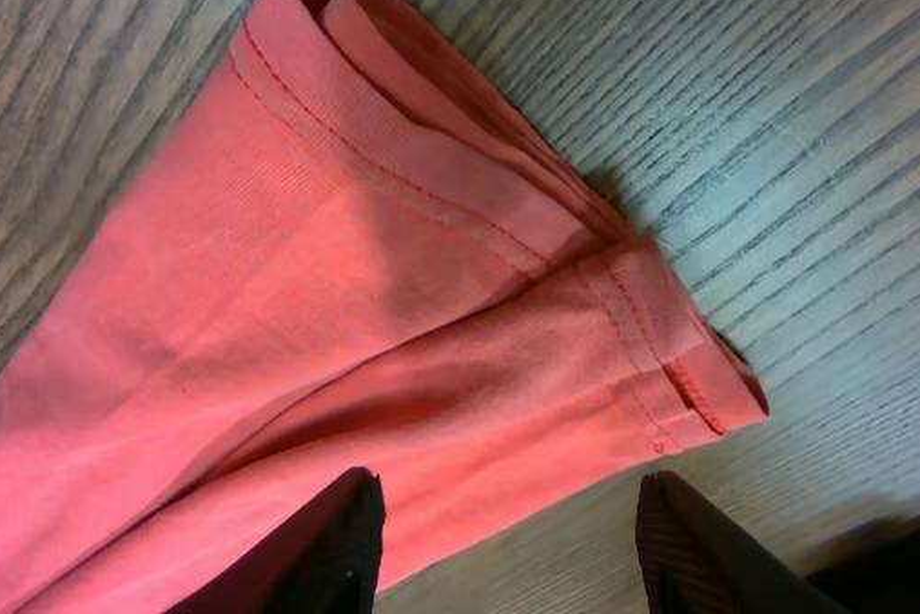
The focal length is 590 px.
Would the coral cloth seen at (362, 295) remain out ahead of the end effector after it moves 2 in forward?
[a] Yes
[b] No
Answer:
[a] Yes
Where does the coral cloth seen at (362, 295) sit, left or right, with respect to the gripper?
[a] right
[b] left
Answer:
[b] left
